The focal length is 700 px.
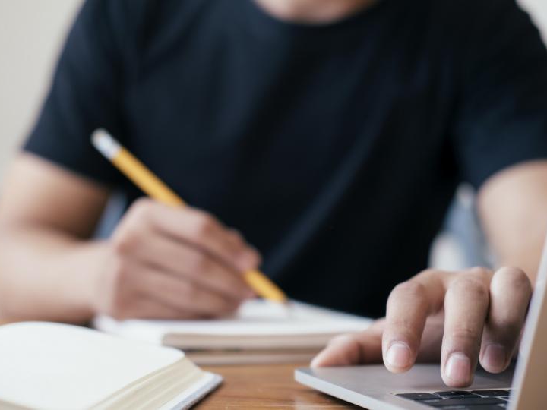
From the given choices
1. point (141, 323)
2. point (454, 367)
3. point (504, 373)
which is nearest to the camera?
point (454, 367)

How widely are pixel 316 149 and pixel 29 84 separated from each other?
1.29 m

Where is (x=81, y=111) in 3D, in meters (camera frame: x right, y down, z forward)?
(-0.26, -0.13, 0.94)

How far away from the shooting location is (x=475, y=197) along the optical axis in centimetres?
96

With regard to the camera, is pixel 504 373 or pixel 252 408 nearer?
pixel 252 408

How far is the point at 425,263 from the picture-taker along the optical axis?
3.38 feet

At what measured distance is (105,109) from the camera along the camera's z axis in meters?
0.96

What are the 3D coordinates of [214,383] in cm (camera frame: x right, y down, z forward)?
(-3, 10, 40)

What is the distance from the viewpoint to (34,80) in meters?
1.98

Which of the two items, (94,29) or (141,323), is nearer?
(141,323)

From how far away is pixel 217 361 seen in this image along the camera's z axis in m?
0.50

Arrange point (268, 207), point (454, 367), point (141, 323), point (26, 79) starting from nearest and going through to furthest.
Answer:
point (454, 367) < point (141, 323) < point (268, 207) < point (26, 79)

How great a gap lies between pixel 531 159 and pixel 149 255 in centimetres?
47

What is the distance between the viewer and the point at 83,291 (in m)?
0.70

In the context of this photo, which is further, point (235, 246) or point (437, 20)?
point (437, 20)

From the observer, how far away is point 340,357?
0.42m

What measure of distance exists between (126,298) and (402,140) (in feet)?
1.58

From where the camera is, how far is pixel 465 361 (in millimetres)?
295

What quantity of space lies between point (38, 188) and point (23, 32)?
4.05ft

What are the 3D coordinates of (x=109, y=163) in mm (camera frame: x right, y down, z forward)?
(-219, -55, 939)

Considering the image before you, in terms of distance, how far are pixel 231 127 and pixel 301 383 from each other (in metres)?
0.60

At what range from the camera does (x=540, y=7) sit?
204cm

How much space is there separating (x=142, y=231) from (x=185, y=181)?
32 cm
